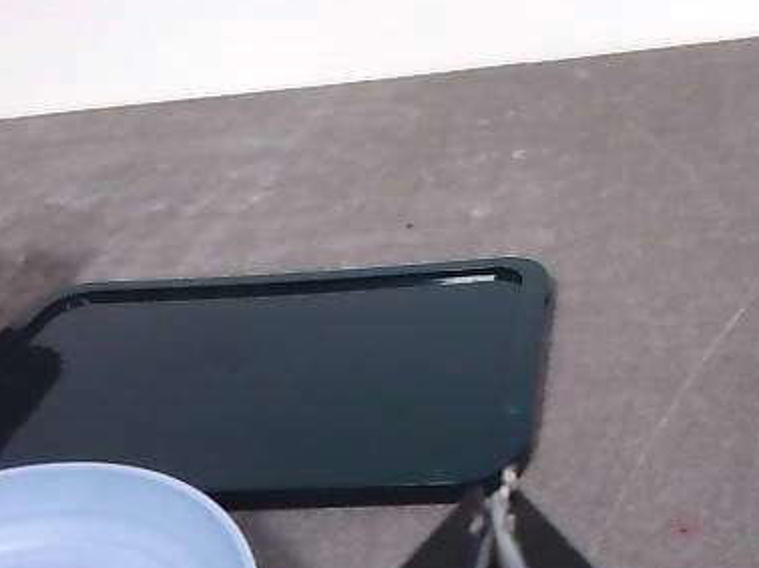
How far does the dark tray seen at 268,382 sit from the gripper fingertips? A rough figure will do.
11 in.
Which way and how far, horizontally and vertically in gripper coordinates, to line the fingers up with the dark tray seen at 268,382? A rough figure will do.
Left 4 in / down 3 in.
